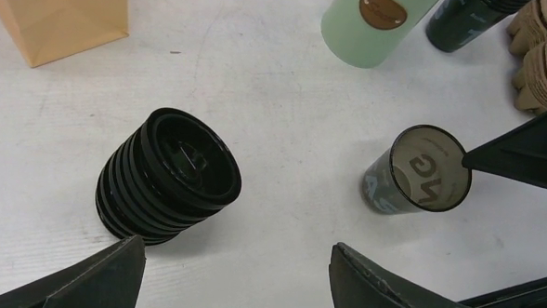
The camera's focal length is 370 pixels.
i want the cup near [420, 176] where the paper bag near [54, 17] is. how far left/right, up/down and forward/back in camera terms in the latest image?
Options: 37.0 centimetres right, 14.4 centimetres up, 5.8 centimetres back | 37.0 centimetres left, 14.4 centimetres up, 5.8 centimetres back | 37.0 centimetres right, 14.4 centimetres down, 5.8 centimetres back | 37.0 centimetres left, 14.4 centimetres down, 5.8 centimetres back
37.0 centimetres left, 14.4 centimetres up, 5.8 centimetres back
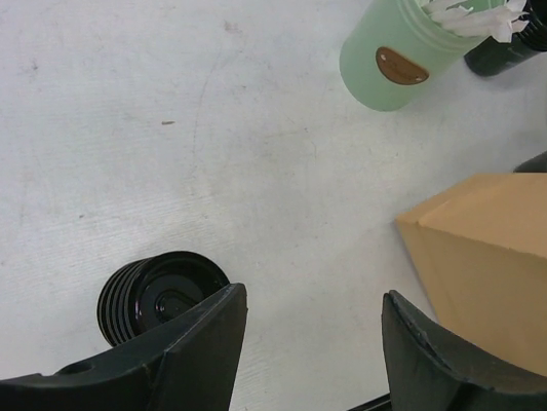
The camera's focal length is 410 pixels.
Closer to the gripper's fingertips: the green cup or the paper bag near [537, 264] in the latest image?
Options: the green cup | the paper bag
the paper bag
